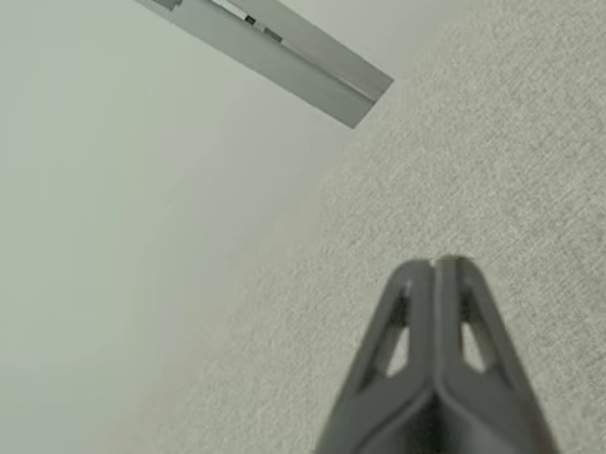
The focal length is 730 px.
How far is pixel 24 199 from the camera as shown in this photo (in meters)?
0.88

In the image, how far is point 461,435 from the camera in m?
0.07

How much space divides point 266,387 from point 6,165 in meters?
0.58

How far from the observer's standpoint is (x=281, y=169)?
85.3 cm

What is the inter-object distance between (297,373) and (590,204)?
0.17 m

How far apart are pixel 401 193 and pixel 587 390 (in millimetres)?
164

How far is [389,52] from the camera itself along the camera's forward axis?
75.9 cm

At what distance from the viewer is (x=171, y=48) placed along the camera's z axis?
76.8 centimetres

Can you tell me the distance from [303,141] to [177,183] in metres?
0.15

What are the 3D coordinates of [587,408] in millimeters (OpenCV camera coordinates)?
(78, 50, 195)

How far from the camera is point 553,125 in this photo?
0.26 m

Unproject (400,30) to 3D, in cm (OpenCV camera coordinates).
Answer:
(9.9, -20.1, 74.5)

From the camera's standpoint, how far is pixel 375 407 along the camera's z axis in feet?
0.25

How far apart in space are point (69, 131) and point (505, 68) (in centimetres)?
61.3

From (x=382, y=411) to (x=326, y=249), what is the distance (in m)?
0.32

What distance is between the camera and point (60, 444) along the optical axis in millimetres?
1151

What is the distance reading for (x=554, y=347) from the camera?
0.21 metres

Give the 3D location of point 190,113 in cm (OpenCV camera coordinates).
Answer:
(-11.8, -12.2, 81.2)
